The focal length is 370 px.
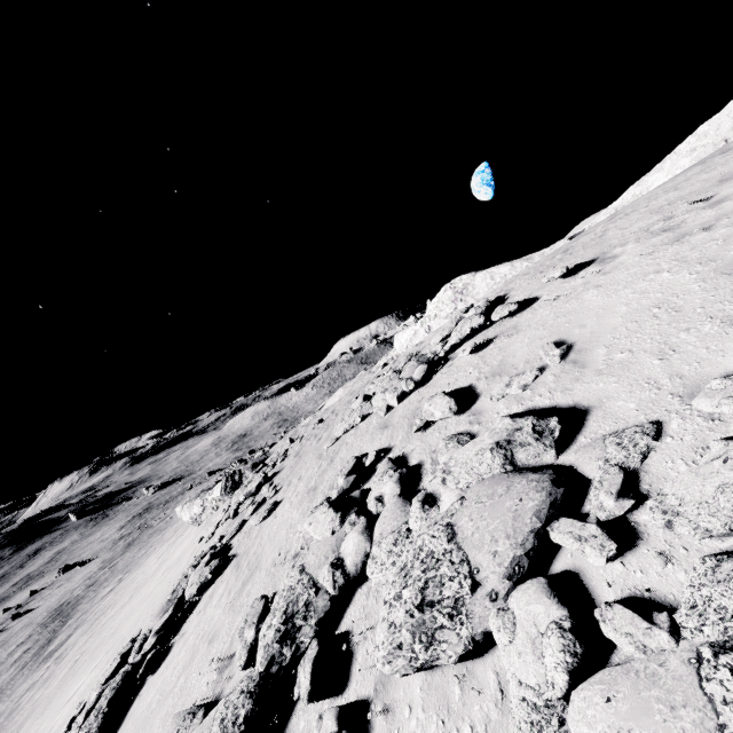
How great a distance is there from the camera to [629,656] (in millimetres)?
2951

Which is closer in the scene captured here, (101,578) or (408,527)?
(408,527)

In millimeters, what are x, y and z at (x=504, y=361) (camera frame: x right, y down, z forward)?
(3027, -113, 8039)

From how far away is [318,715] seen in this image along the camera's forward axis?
4.62m

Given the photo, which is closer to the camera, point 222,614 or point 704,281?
point 704,281

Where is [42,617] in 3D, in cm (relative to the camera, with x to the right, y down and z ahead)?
(-3368, 2617, 3816)

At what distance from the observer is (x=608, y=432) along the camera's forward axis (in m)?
4.68

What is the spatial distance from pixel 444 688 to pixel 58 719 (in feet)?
68.3

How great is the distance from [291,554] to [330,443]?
5.23 meters

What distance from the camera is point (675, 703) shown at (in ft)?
8.25

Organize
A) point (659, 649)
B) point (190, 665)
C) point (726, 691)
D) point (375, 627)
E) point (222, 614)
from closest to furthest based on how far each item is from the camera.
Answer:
point (726, 691)
point (659, 649)
point (375, 627)
point (190, 665)
point (222, 614)

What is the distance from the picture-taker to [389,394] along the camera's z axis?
11539mm

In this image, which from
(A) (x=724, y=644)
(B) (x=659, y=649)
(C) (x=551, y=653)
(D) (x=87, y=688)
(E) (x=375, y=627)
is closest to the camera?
(A) (x=724, y=644)

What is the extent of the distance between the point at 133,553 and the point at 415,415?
164 ft

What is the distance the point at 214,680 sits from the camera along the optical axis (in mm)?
7246

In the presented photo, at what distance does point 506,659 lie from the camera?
357cm

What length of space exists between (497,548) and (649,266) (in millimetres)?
5948

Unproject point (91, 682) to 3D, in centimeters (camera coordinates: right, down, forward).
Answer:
(-1176, 1347, 1565)

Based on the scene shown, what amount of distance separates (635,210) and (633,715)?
11839mm

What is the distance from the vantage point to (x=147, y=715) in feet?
26.9

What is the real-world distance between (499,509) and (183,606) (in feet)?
41.9

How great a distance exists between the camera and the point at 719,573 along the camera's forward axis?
2.89 meters

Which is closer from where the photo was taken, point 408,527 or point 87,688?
point 408,527
